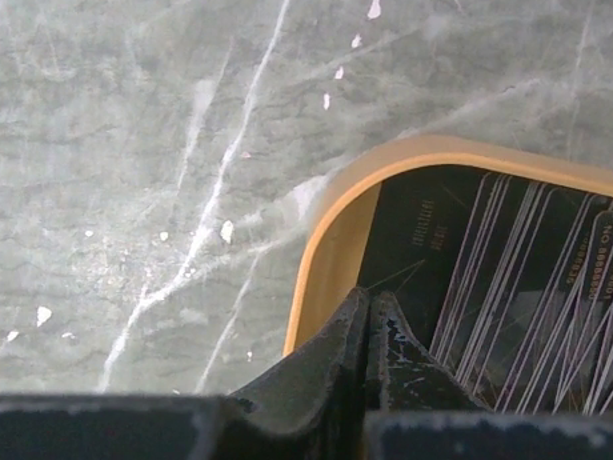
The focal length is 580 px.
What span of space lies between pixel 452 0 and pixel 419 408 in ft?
0.433

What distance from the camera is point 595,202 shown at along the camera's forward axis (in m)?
0.165

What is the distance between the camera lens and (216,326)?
0.663ft

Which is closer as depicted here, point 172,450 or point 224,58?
point 172,450

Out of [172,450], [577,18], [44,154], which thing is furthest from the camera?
[44,154]

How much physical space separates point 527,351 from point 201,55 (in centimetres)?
13.8

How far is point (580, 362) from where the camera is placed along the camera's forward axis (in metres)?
0.183

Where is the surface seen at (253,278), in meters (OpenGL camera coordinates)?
(-0.017, -0.016, -0.196)

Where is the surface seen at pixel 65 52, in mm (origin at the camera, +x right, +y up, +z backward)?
(-68, 51, -176)

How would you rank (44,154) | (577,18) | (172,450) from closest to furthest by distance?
(172,450) → (577,18) → (44,154)

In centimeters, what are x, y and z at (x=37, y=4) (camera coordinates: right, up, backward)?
(-7.4, 6.3, -17.3)

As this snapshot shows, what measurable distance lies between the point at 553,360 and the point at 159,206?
139mm

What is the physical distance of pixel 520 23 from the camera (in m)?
0.166

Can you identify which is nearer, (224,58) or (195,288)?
(224,58)

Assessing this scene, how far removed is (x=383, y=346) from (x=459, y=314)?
87 mm

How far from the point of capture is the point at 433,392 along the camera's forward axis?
0.263 ft

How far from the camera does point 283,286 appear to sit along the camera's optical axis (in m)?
0.196

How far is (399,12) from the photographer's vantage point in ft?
0.548

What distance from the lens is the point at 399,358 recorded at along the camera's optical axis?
9.5 centimetres

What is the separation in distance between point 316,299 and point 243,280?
0.126ft

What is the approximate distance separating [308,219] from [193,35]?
64 millimetres

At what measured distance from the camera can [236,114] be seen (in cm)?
17.9

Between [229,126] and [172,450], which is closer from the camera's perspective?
[172,450]
